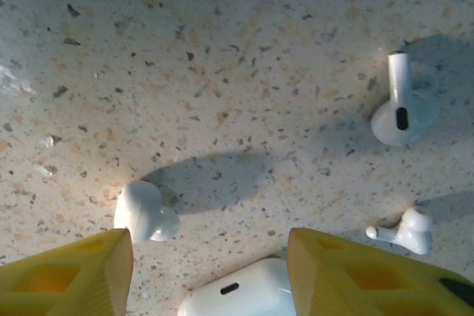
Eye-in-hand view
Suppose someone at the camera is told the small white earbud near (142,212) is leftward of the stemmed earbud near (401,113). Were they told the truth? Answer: Yes.
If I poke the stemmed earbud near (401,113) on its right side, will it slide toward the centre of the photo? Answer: Yes.
